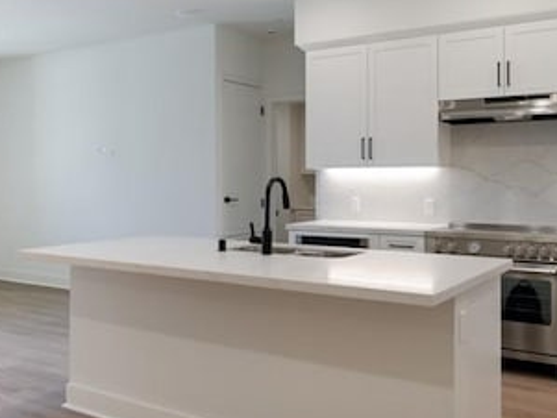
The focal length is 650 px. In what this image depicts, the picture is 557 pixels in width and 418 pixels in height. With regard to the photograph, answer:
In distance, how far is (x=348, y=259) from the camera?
301 centimetres

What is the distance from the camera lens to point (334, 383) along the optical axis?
2.77 meters

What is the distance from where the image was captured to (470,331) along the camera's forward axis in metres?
2.70

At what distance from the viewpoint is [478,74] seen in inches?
184

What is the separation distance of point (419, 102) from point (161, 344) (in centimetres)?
274

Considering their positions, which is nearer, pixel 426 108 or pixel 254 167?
pixel 426 108

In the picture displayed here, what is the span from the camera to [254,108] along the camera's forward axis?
6.81m

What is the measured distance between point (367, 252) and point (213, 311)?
0.83m

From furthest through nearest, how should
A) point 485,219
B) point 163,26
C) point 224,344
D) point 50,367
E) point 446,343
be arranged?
1. point 163,26
2. point 485,219
3. point 50,367
4. point 224,344
5. point 446,343

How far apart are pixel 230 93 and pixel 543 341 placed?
3.53 metres

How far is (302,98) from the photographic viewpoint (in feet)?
22.4

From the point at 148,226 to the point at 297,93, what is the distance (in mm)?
2093

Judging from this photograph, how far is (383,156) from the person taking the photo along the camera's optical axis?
506cm

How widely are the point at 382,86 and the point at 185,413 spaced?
2.95 meters

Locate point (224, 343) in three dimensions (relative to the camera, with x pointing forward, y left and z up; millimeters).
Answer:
(3033, 256, -620)

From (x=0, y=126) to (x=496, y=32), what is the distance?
5.95 metres

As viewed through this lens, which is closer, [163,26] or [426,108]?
[426,108]

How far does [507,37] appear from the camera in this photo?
456 centimetres

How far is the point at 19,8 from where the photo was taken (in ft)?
17.5

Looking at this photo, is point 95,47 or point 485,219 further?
point 95,47

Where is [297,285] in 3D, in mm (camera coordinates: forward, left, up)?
(2463, -61, -284)

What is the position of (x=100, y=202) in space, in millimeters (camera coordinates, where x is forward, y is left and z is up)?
(7005, 1970, 70)

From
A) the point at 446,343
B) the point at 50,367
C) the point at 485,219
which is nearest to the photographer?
the point at 446,343
